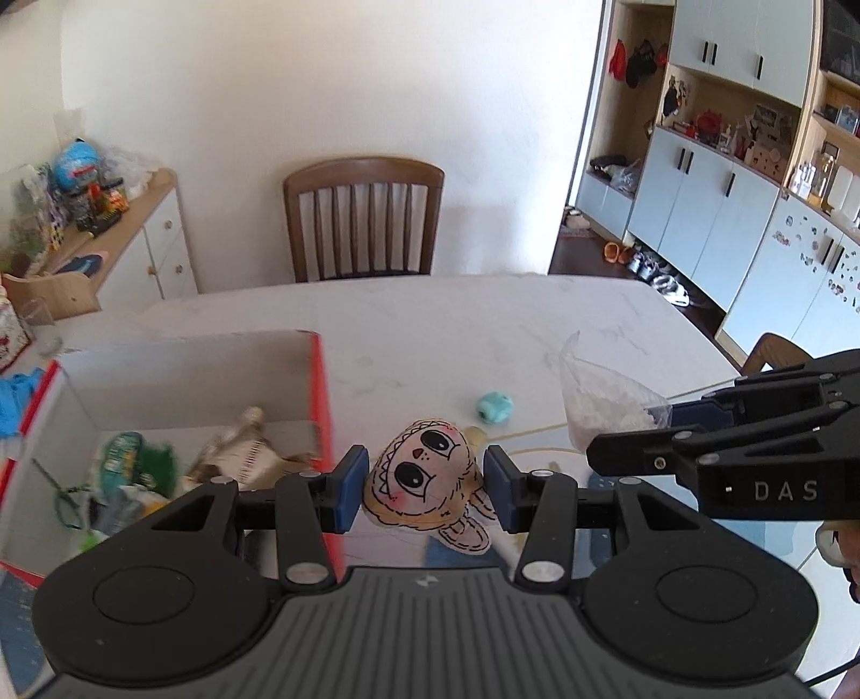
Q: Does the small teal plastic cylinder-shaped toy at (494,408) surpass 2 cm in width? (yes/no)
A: yes
